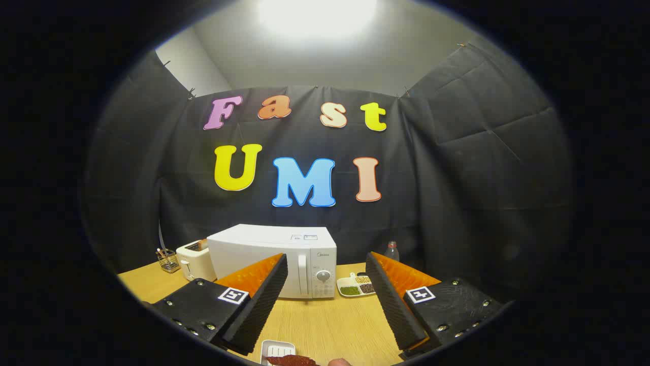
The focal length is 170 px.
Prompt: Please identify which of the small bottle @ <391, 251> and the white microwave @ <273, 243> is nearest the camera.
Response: I'd say the white microwave.

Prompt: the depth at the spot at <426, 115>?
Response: About 0.752 meters from the camera.

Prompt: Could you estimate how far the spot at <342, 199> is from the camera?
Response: 0.899 meters.

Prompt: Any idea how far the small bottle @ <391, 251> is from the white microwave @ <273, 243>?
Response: Estimated: 0.369 meters.

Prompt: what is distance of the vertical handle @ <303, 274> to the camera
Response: Close to 0.383 meters.

